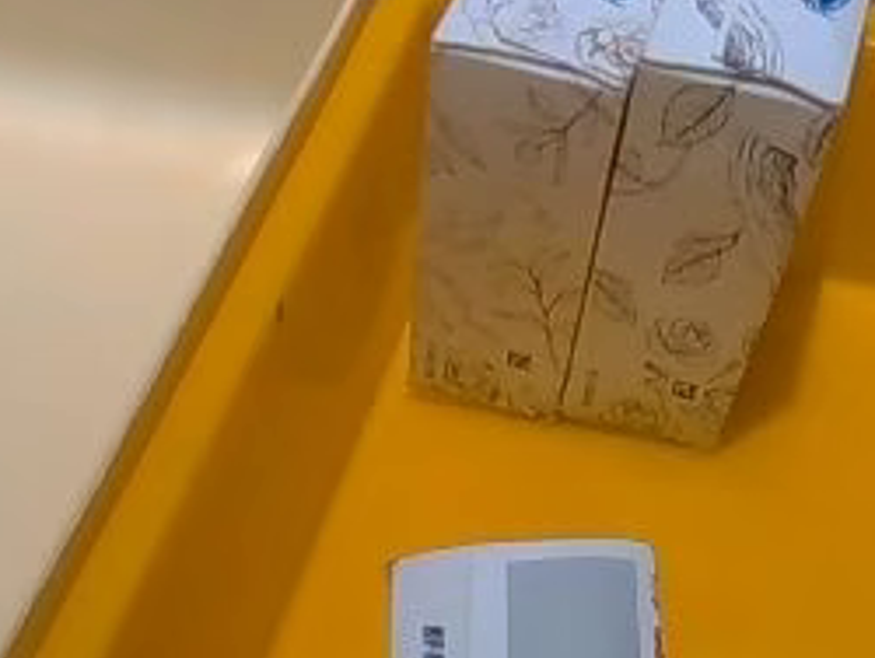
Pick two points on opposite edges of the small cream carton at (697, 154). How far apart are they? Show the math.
Real size ≈ 3.4 cm
Edges: (623, 134), (813, 185)
Size in pixels = √((813 - 623)² + (185 - 134)²) = 197 px
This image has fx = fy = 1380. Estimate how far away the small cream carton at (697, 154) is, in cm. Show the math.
Depth = focal length × real size / size in pixels = 1380 × 3.4 / 197 = 23.8 cm
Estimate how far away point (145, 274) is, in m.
0.356
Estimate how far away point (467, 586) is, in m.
0.165
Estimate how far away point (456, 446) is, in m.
0.311
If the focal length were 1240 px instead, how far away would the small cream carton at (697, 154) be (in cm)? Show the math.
Depth = focal length × real size / size in pixels = 1240 × 3.4 / 197 = 21.4 cm
